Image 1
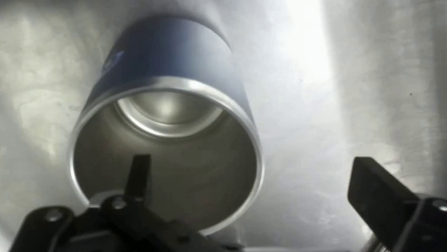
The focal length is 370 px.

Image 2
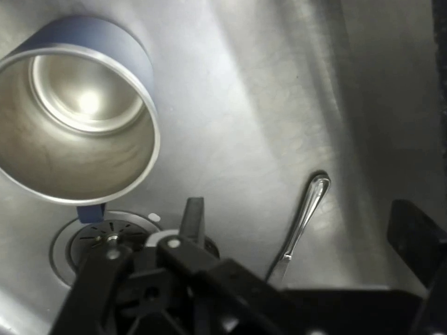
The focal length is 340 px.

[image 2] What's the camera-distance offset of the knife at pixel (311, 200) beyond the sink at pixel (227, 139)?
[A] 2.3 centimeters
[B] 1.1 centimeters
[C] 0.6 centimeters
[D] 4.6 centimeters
[D] 4.6 centimeters
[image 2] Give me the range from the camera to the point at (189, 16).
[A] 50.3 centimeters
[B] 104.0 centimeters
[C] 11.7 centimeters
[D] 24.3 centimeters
[D] 24.3 centimeters
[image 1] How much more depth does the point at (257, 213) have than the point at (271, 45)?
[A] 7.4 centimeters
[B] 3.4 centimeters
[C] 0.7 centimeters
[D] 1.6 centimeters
[A] 7.4 centimeters
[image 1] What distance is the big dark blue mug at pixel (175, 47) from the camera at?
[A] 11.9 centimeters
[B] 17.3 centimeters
[B] 17.3 centimeters
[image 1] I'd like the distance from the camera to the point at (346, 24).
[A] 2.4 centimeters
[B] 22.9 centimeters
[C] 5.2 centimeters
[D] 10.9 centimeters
[B] 22.9 centimeters
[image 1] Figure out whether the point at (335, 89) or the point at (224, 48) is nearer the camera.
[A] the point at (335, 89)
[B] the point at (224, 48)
[B] the point at (224, 48)
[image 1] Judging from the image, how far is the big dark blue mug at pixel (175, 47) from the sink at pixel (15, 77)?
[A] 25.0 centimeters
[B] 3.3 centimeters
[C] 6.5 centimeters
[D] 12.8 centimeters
[D] 12.8 centimeters
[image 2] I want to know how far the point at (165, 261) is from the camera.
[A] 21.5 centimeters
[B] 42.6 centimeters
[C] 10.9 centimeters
[C] 10.9 centimeters
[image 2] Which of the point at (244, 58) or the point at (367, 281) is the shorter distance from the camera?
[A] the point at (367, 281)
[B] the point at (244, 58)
[B] the point at (244, 58)
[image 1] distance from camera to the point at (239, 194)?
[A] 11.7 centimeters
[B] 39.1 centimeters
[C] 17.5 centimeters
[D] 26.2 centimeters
[C] 17.5 centimeters
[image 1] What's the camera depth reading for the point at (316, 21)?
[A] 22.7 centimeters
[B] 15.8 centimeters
[A] 22.7 centimeters
